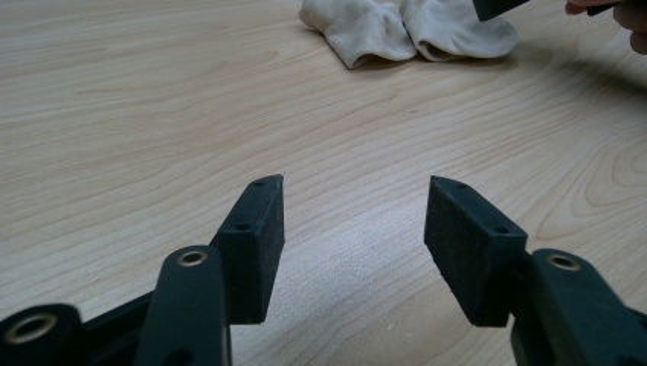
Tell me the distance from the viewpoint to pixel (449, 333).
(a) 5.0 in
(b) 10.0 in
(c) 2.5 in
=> (a) 5.0 in
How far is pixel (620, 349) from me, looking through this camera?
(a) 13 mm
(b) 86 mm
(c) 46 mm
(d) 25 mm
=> (c) 46 mm
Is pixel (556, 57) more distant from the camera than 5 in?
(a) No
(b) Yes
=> (b) Yes
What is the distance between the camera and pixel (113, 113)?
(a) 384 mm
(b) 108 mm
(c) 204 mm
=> (c) 204 mm
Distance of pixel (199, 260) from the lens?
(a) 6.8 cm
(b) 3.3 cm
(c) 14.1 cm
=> (a) 6.8 cm
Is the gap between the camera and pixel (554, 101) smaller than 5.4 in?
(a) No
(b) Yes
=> (a) No
